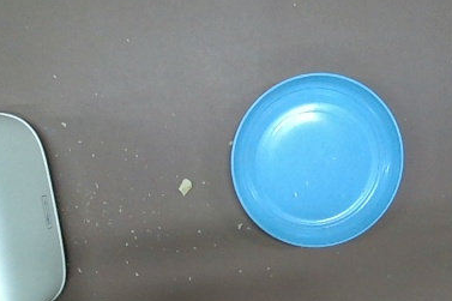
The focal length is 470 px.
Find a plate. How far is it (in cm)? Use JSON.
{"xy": [318, 142], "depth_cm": 54.0}
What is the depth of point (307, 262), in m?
0.57
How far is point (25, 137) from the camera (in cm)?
50.0
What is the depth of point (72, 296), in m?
0.57
